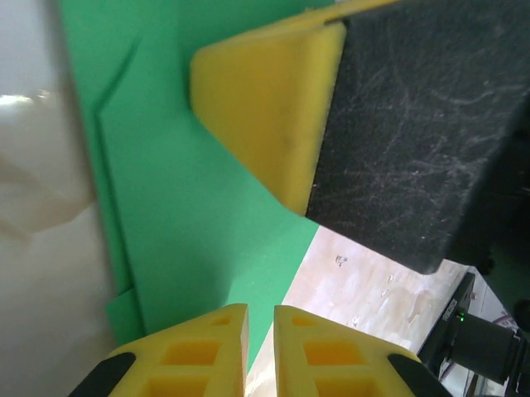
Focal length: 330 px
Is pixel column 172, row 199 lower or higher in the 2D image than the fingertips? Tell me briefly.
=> In the 2D image, pixel column 172, row 199 appears higher than the fingertips.
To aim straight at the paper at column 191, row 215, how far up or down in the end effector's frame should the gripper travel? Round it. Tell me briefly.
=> Moving 3 cm up aligns it.
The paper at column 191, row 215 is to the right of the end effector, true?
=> No
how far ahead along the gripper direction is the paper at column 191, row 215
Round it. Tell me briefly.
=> 1 cm or so.
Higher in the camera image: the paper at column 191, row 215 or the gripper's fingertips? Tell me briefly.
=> The paper at column 191, row 215 is higher in the camera image.
